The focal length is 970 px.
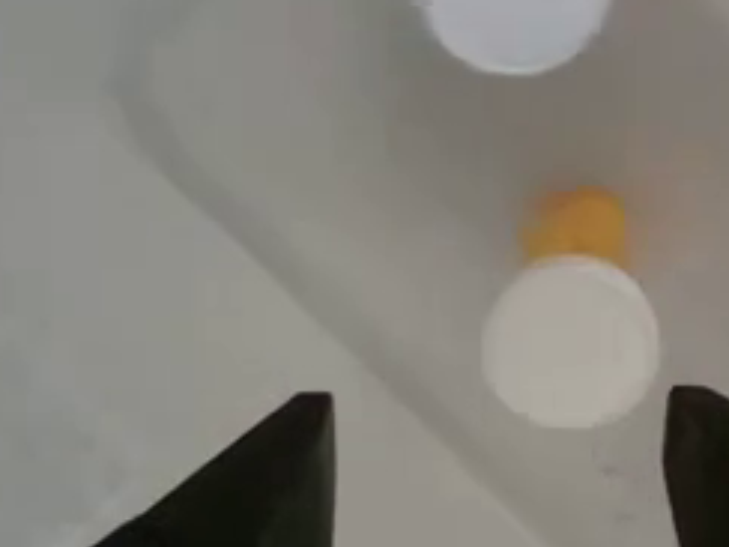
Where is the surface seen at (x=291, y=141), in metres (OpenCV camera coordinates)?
(-0.016, -0.029, 0.215)

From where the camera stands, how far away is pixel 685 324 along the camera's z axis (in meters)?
0.204

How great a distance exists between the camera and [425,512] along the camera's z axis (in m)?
0.234

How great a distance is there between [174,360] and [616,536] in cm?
11.2

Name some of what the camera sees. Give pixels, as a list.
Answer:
- clear bin (371, 133)

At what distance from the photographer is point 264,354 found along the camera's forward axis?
23.2 cm

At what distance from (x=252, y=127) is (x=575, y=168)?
0.070 m

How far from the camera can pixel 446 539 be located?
235mm

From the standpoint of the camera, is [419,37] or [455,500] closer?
[419,37]

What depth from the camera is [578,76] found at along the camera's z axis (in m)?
0.195

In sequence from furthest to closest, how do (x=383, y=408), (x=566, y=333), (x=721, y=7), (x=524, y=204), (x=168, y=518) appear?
(x=383, y=408) → (x=524, y=204) → (x=721, y=7) → (x=566, y=333) → (x=168, y=518)

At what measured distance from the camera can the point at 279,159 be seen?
216mm

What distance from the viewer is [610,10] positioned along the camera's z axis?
190 millimetres

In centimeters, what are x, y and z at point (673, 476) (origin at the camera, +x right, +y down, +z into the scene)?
(3.3, 2.2, 10.3)

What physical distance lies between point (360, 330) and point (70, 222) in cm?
7.3

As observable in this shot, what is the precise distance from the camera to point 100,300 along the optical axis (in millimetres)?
238

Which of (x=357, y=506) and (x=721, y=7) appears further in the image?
(x=357, y=506)

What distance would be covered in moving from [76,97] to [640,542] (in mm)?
164
